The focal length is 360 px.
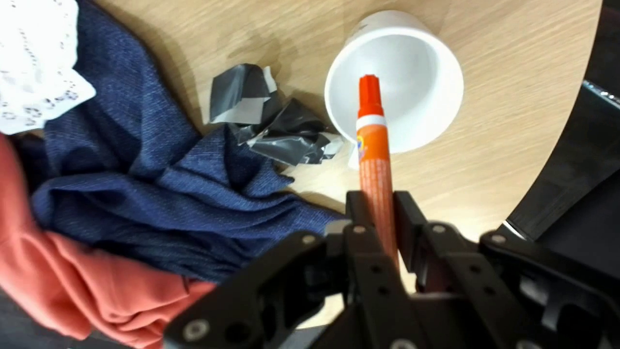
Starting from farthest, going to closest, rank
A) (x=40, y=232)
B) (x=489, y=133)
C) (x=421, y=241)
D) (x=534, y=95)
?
(x=40, y=232) → (x=489, y=133) → (x=534, y=95) → (x=421, y=241)

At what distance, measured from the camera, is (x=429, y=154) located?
37.8cm

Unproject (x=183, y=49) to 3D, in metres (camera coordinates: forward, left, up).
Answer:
(0.331, 0.121, 0.117)

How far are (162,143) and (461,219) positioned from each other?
35.2 centimetres

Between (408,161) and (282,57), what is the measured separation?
0.563ft

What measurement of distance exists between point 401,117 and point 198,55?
196 millimetres

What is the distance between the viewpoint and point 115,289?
391mm

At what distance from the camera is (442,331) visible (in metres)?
0.084

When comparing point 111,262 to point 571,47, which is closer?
point 571,47

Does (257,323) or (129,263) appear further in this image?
(129,263)

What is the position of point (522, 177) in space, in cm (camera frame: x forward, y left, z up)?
(38.5, -22.7, -0.2)

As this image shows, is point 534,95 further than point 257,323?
Yes

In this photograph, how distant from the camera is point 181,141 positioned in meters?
0.373

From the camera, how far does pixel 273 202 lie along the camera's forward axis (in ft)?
1.315

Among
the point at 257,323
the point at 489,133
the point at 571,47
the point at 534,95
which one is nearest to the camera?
the point at 257,323

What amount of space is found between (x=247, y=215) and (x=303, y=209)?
0.065 meters

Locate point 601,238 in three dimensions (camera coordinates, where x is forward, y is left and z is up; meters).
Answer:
(0.741, -0.600, -0.131)

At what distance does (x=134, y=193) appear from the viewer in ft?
1.263

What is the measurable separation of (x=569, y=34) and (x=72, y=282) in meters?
0.545

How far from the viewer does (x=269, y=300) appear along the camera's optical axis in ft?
0.317

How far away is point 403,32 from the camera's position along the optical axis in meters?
0.230

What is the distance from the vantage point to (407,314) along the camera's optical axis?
78 mm

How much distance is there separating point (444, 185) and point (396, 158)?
0.220ft
